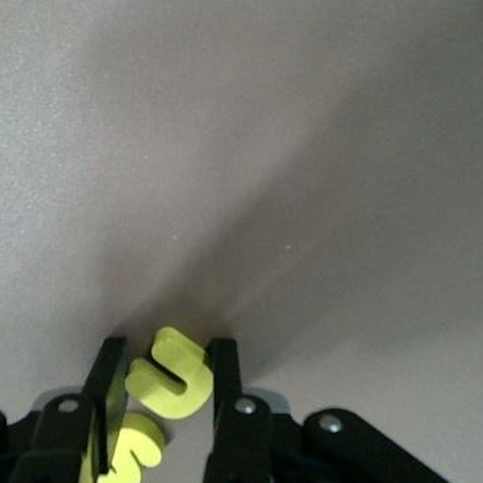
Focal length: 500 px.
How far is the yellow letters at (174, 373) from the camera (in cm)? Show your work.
Real size ≈ 2.4 cm
Endpoints: (147, 408), (197, 346)
Size in the image = √((197 − 147)² + (408 − 346)²) = 80 px
Depth = focal length × real size / size in the image = 500 × 2.4 / 80 = 15.0 cm
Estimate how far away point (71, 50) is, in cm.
13.6
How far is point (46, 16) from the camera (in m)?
0.134
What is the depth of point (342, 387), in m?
0.160
